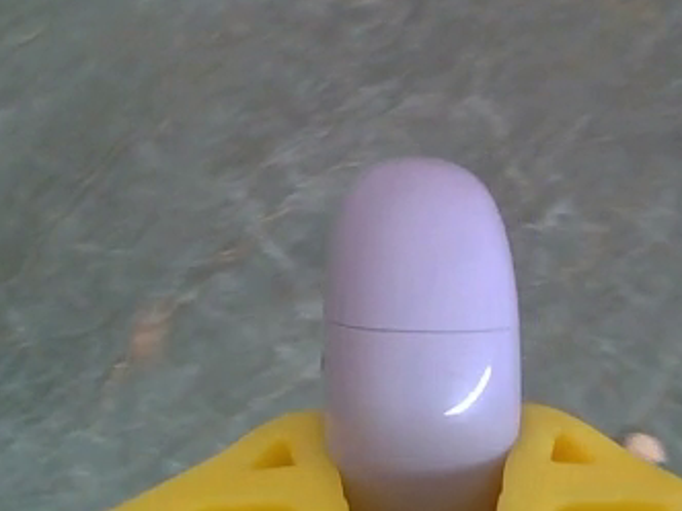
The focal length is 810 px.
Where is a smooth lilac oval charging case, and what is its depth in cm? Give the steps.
Location: (422, 310)
Opposite edges: (325, 373), (518, 373)
Apparent span = 518 - 325 = 193 px
Physical span ≈ 1.8 cm
Distance = focal length × physical span / apparent span = 810 × 1.8 / 193 = 7.6 cm
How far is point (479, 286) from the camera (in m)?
0.078
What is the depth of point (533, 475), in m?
0.072
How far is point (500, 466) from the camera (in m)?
0.075
